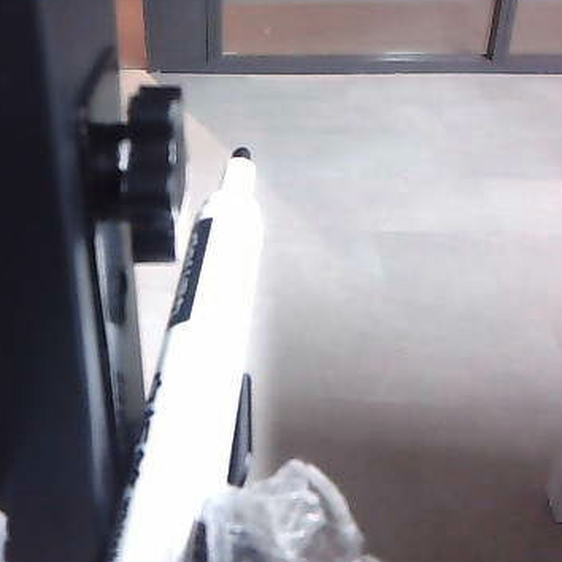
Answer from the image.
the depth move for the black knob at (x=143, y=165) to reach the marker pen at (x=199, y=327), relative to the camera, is farther
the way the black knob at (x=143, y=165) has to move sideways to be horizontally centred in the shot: right.
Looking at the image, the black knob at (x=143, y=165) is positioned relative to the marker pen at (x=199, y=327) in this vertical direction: up.
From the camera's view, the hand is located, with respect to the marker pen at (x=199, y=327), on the left.
